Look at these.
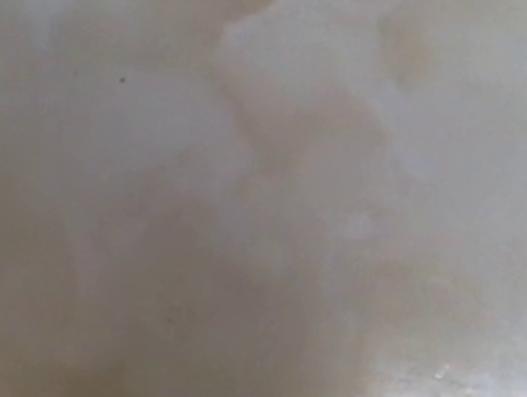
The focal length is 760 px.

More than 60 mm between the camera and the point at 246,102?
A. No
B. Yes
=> B. Yes
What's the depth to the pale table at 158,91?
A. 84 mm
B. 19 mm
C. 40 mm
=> A. 84 mm
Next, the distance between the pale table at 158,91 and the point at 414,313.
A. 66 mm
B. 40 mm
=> B. 40 mm
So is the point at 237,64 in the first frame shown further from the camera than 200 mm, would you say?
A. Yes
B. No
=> B. No
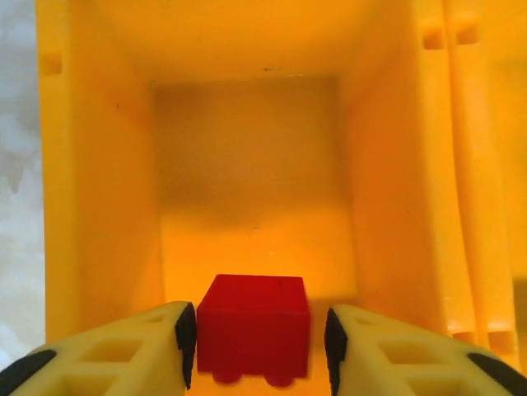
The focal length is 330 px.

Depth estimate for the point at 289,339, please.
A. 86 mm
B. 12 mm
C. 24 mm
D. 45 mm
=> A. 86 mm
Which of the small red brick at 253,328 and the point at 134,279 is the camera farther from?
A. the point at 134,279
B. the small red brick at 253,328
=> A. the point at 134,279
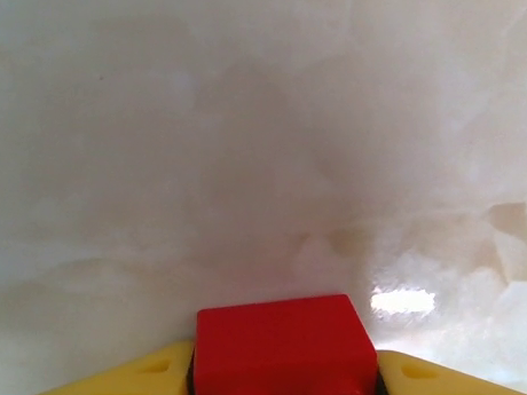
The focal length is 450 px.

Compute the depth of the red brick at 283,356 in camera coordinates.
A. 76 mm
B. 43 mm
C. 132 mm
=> A. 76 mm
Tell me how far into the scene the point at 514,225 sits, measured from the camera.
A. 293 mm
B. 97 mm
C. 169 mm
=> B. 97 mm
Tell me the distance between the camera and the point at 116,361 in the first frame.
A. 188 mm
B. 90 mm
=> B. 90 mm
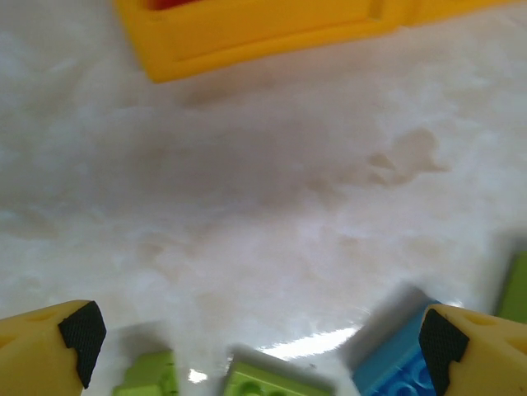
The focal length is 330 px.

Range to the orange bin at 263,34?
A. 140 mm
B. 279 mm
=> A. 140 mm
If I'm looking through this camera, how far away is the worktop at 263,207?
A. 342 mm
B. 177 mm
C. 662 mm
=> B. 177 mm
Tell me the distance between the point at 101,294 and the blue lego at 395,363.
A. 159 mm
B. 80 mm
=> A. 159 mm
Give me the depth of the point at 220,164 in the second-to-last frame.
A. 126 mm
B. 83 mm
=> B. 83 mm
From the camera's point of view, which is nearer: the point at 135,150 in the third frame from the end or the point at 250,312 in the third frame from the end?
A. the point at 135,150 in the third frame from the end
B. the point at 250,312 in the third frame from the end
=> B. the point at 250,312 in the third frame from the end
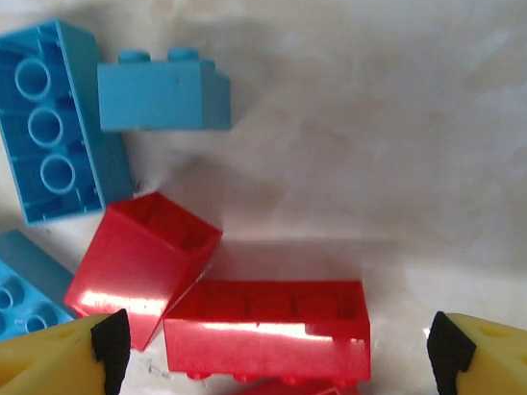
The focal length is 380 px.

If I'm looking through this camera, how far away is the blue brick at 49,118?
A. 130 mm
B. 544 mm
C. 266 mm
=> A. 130 mm
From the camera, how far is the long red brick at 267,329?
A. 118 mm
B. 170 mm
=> A. 118 mm
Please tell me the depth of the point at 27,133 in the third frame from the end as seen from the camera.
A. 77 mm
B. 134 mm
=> A. 77 mm
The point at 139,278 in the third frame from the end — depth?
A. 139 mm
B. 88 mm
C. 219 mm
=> B. 88 mm
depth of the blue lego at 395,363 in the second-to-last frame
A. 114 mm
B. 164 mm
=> B. 164 mm
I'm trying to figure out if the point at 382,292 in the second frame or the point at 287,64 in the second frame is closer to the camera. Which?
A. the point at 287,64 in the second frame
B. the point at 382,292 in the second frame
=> B. the point at 382,292 in the second frame
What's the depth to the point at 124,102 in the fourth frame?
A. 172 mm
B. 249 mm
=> A. 172 mm
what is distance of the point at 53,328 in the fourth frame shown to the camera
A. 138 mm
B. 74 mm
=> B. 74 mm
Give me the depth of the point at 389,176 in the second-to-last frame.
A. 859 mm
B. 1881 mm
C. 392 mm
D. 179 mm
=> D. 179 mm
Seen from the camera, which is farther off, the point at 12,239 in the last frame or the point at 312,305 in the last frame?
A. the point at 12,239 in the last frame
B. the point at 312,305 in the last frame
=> A. the point at 12,239 in the last frame
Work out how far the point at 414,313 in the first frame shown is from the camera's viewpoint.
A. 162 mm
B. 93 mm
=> B. 93 mm
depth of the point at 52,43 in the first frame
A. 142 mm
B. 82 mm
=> B. 82 mm
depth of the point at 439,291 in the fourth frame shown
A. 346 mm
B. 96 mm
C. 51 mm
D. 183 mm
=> D. 183 mm
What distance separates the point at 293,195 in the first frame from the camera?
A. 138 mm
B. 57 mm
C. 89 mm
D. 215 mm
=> C. 89 mm
